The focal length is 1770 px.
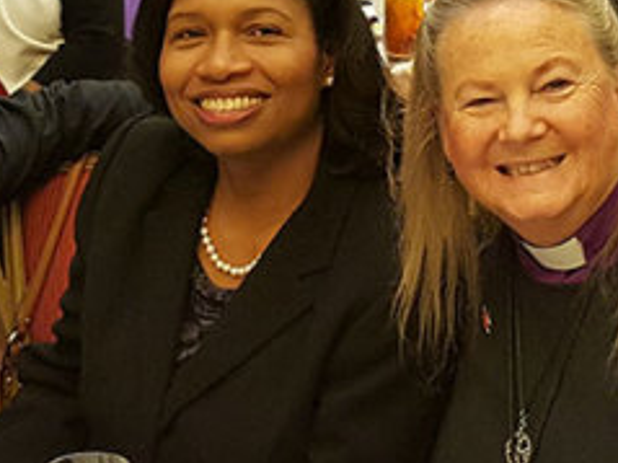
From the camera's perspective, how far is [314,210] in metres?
2.14

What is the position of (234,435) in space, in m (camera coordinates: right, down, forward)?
(-0.09, 0.24, 2.09)

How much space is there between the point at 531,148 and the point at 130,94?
1.05 meters

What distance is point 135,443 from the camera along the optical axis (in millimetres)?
2165

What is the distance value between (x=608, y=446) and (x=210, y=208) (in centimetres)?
69

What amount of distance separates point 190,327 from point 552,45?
2.15 ft

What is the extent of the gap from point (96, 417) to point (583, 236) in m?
0.72

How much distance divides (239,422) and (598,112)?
0.60m

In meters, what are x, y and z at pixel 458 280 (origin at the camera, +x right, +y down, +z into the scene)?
(0.17, 0.05, 1.95)

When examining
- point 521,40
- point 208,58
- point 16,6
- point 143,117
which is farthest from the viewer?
point 16,6

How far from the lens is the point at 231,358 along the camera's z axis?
2094 mm

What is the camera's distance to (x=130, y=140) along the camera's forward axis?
2.35 meters

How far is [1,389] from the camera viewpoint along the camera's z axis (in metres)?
2.79

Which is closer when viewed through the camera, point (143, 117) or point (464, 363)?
point (464, 363)

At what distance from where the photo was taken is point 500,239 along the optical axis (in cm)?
195

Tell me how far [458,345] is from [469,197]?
175mm

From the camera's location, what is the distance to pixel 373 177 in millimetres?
2166

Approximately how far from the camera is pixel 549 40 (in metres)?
1.78

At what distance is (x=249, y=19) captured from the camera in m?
2.12

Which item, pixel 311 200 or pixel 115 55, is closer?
pixel 311 200

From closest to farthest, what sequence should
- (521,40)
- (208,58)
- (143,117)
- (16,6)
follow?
1. (521,40)
2. (208,58)
3. (143,117)
4. (16,6)

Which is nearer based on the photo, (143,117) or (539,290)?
(539,290)

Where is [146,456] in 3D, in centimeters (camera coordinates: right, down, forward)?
(-20, 27, 215)
